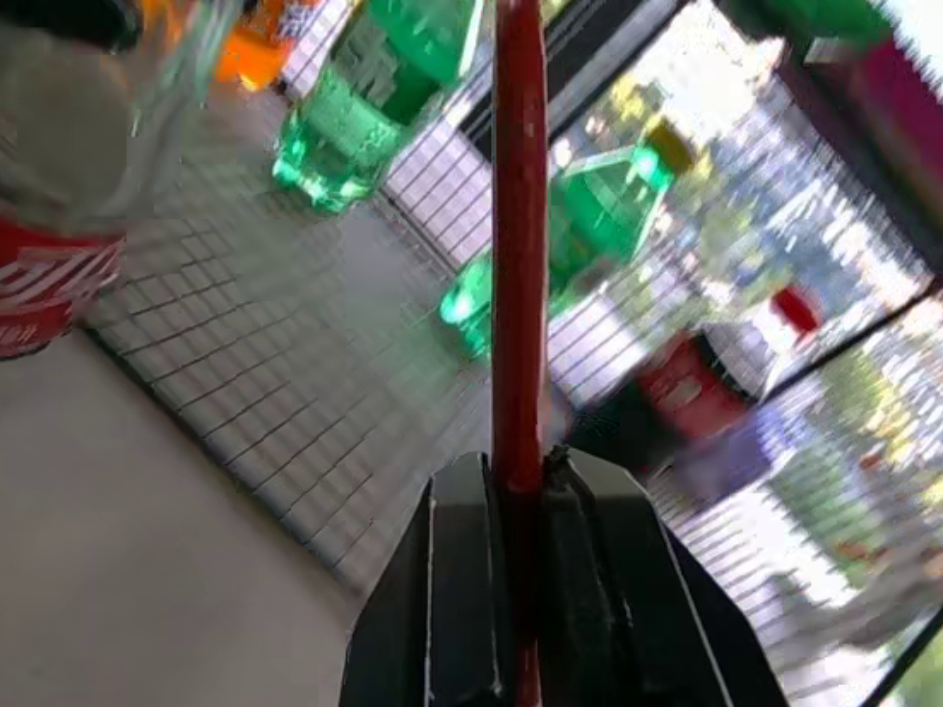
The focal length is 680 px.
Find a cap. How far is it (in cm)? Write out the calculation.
Position in the image: (678, 146)
Opposite edges: (652, 128), (690, 167)
Span in pixels = sqrt((690 - 652)^2 + (167 - 128)^2) = 54 px
Physical span: about 2.7 cm
Distance = focal length * physical span / span in pixels = 680 * 2.7 / 54 = 34.0 cm
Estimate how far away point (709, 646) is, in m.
0.062
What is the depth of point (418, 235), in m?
0.470
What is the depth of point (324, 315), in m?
0.330
